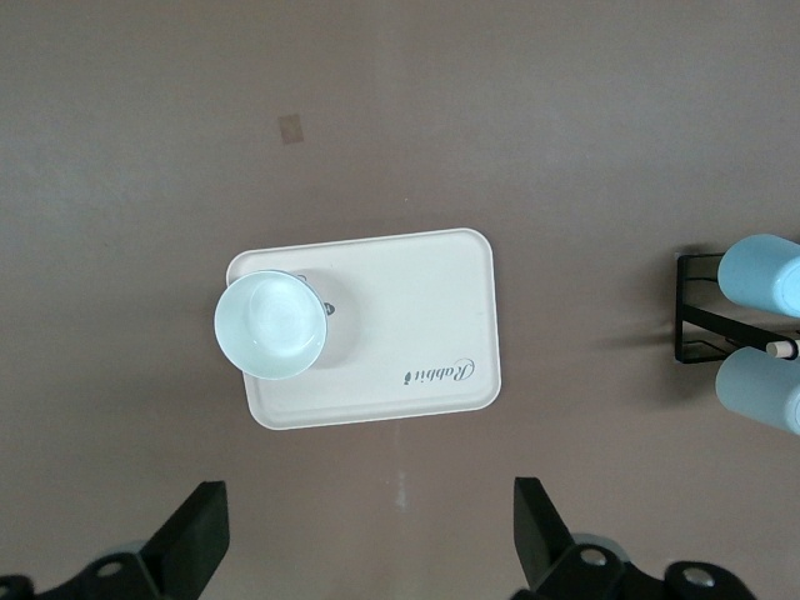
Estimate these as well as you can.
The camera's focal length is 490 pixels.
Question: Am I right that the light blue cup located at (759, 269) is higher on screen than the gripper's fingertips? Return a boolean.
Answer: true

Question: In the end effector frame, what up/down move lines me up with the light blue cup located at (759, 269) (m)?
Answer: 0.071 meters up

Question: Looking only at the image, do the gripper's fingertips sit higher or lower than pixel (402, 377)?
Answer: lower

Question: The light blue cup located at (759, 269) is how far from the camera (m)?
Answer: approx. 0.438 meters

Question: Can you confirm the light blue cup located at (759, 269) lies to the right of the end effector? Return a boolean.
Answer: true

